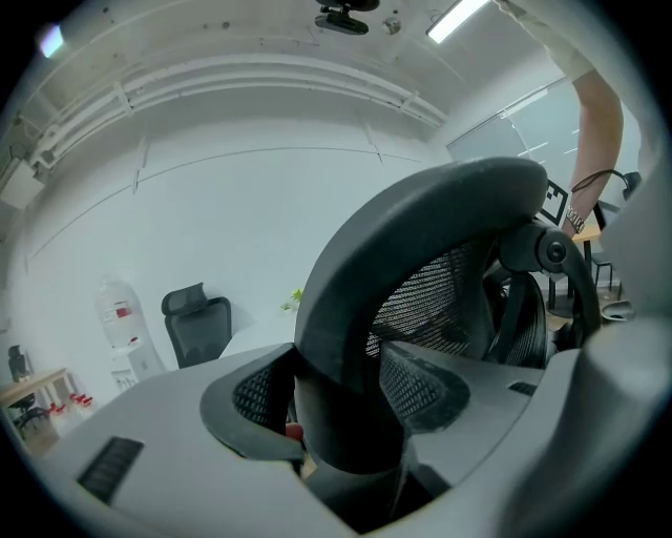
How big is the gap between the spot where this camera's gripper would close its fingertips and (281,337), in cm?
73.9

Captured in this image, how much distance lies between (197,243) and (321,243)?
101.5 centimetres

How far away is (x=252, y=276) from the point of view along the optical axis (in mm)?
1133

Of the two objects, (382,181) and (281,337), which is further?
(382,181)

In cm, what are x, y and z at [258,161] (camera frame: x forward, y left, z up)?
(122.9, 71.9, 98.7)

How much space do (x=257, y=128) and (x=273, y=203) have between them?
95.8cm

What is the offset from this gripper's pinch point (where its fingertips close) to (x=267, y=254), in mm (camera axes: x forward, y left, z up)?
(1082, 553, 154)

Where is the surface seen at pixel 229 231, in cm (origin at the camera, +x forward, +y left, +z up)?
(109.5, 83.8, 28.2)

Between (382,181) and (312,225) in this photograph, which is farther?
(382,181)

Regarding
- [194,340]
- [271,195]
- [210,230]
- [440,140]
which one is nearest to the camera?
[194,340]

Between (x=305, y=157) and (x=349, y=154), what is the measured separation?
545mm

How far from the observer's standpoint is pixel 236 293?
1075 millimetres

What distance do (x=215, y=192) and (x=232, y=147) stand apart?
1.734 feet

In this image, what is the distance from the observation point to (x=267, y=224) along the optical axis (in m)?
1.213

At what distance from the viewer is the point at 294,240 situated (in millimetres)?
1288

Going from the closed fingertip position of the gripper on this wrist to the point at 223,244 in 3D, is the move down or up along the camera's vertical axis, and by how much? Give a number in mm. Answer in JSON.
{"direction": "up", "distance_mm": 233}

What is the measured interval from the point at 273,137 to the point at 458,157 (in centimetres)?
286.5

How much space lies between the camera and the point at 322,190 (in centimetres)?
143.6

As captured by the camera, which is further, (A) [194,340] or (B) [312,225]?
(B) [312,225]

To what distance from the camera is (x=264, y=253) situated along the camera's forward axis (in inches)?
46.62

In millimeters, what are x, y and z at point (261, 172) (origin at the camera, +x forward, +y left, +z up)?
(1232, 669, 854)

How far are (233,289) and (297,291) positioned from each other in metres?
0.492

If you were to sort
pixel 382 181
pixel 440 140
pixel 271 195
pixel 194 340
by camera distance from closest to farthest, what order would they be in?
pixel 194 340, pixel 271 195, pixel 382 181, pixel 440 140

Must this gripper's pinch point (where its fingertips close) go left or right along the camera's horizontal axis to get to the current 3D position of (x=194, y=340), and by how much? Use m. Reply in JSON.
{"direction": "left", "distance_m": 0.993}

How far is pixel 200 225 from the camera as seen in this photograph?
100.6 cm

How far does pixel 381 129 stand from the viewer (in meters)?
1.939

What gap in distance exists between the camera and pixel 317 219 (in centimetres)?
138.5
